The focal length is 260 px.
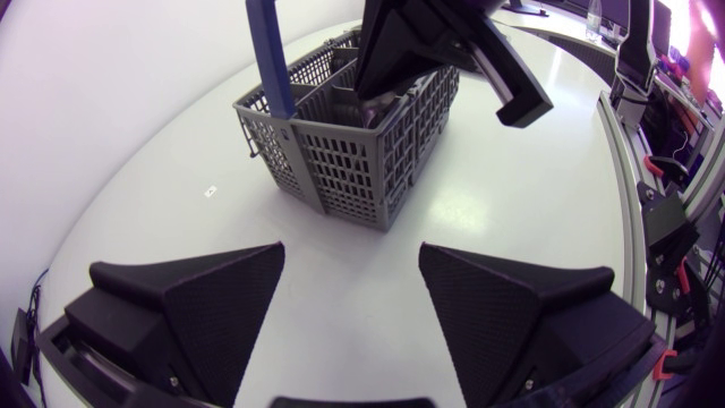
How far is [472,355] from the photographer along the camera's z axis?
6.6 centimetres

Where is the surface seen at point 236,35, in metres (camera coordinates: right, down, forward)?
(-0.333, -0.430, 0.595)

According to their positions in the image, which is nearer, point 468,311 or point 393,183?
point 468,311

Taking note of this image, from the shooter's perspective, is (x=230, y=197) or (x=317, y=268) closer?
(x=317, y=268)

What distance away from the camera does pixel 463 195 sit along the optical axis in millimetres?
247

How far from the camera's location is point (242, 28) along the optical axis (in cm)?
60.2

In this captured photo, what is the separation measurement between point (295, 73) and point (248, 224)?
17.6 centimetres

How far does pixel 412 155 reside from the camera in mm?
221

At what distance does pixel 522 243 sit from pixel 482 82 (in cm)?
32.4

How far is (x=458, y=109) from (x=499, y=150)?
99 mm

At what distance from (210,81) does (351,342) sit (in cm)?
70.5

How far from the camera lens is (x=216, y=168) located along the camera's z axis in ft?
1.132

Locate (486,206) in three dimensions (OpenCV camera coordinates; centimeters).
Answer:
(13.6, 2.2, 23.3)

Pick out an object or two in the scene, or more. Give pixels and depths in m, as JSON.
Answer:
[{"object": "blue handle", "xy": [270, 62], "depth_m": 0.141}]

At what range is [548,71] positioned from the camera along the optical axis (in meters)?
0.419

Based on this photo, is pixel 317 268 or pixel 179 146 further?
pixel 179 146

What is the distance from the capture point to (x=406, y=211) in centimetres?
24.7

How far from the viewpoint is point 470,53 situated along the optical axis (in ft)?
0.299
